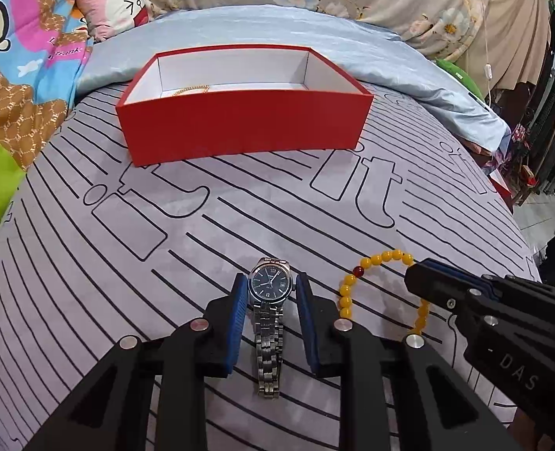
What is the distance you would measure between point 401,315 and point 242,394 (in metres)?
0.115

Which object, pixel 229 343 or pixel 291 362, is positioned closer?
pixel 229 343

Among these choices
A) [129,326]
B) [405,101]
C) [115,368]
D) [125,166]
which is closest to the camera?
[115,368]

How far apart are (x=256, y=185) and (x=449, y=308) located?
16.3 cm

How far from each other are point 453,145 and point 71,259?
49.2cm

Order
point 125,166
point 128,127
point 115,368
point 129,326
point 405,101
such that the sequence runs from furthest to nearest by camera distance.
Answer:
1. point 405,101
2. point 125,166
3. point 128,127
4. point 129,326
5. point 115,368

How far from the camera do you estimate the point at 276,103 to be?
17.5cm

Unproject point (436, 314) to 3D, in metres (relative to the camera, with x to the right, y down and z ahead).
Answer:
(0.121, 0.069, 0.144)

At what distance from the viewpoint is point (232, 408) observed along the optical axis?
0.102m

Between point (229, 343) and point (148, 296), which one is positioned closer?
point (229, 343)

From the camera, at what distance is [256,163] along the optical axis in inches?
8.16

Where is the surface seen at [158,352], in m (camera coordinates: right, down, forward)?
(-0.040, 0.044, 0.067)

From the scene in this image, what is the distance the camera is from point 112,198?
168 millimetres

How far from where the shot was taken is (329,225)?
0.589 ft

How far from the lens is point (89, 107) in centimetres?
25.7

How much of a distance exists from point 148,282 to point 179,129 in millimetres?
122

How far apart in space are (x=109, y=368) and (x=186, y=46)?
492 mm

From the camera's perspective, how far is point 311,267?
0.159 metres

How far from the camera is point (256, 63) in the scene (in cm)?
29.0

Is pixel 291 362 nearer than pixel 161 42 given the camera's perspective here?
Yes

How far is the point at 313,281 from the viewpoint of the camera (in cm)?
15.3

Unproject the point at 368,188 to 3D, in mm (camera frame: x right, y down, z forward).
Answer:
(84, -34, 207)

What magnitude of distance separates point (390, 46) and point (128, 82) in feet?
3.159
